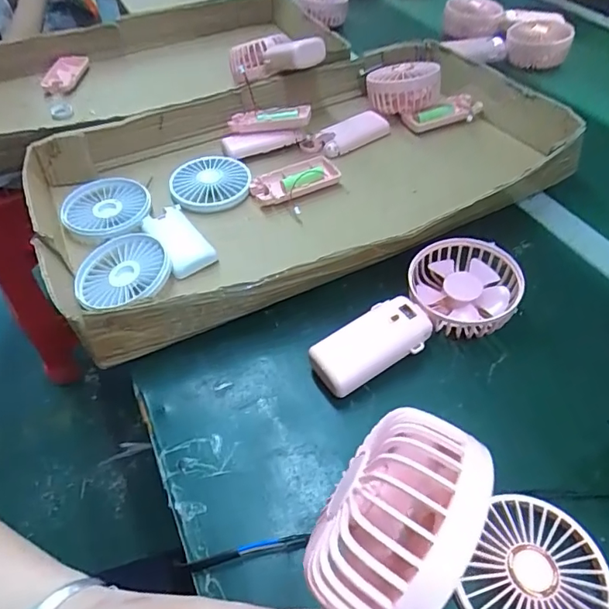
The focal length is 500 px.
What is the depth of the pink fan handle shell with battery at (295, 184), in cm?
53.6
